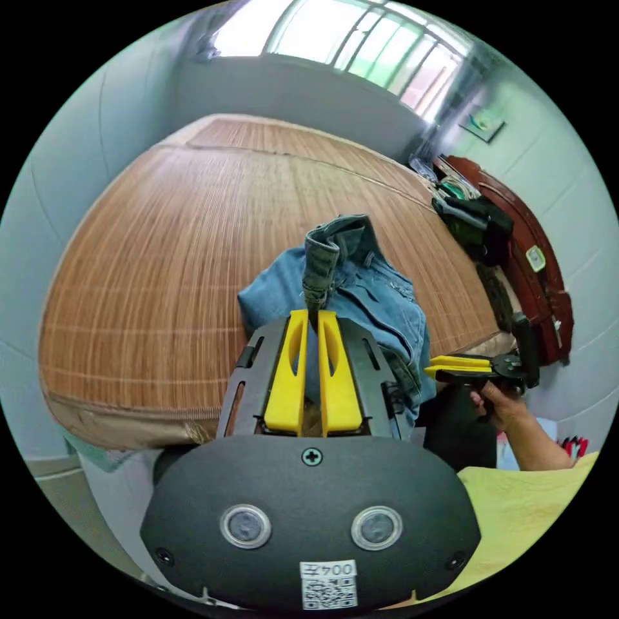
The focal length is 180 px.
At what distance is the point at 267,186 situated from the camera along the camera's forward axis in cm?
37.8

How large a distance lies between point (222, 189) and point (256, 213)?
0.125m

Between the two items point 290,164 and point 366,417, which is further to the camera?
point 290,164

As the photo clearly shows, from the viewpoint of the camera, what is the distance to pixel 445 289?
1.559ft

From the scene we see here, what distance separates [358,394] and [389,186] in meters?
0.977

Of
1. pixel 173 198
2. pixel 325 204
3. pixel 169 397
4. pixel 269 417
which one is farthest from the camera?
pixel 325 204

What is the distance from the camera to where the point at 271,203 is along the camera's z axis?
353mm

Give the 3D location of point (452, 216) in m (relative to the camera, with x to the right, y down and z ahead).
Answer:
(0.749, -0.536, 0.722)

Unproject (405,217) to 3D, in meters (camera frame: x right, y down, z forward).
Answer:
(0.350, -0.374, 0.583)

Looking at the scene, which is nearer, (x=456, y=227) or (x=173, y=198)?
(x=173, y=198)

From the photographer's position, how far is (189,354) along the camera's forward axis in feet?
0.633

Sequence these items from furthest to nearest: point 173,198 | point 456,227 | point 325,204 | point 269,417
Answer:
1. point 456,227
2. point 325,204
3. point 173,198
4. point 269,417

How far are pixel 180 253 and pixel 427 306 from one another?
525 millimetres

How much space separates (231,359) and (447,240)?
0.977m

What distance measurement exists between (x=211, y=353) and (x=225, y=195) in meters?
0.340

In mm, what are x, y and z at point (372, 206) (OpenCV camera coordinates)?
(194, -360, 516)

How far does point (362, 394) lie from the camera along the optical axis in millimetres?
71

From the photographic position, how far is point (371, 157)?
3.031 feet

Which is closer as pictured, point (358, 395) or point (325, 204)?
point (358, 395)

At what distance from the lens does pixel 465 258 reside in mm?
710

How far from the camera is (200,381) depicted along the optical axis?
18.7cm

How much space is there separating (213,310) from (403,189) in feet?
3.536

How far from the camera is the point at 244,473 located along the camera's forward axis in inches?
1.56
